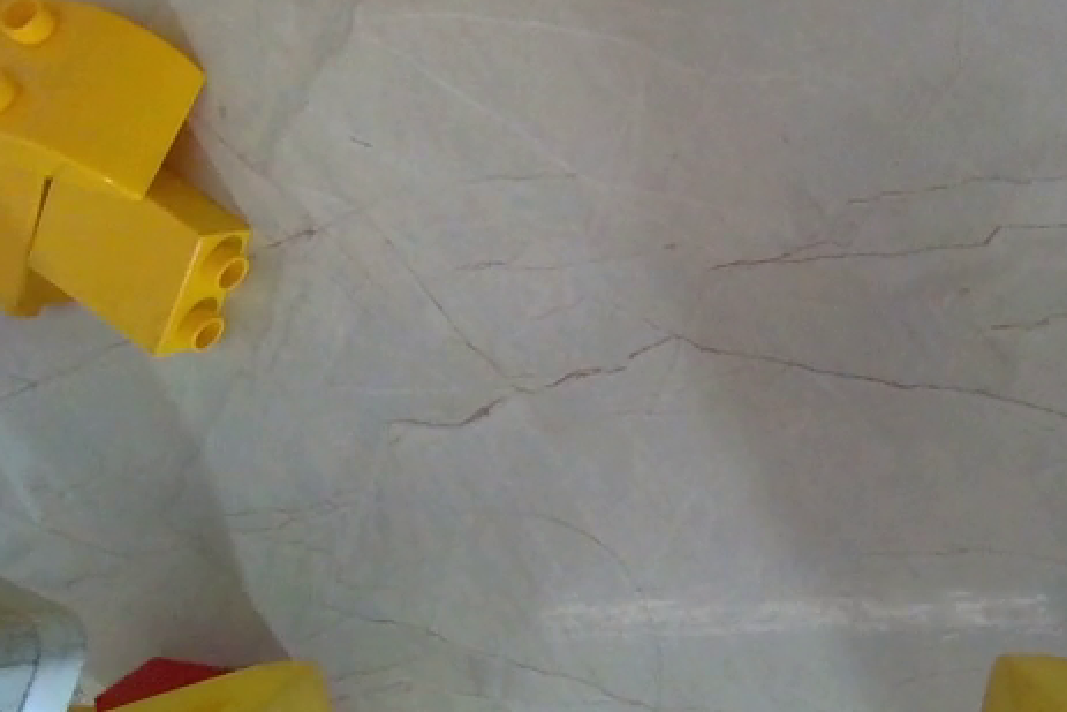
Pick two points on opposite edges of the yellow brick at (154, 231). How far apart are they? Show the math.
True size ≈ 3.4 cm
Edge pixels: (100, 314), (185, 185)
Size in the image = √((185 − 100)² + (314 − 185)²) = 154 px
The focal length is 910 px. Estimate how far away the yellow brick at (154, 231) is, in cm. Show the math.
Distance from the camera = focal length × true size / size in the image = 910 × 3.4 / 154 = 20.1 cm
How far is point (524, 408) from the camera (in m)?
0.189
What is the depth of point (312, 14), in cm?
18.2
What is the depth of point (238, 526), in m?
0.219
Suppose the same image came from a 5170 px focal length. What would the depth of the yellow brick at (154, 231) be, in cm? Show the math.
Distance from the camera = focal length × true size / size in the image = 5170 × 3.4 / 154 = 114.1 cm
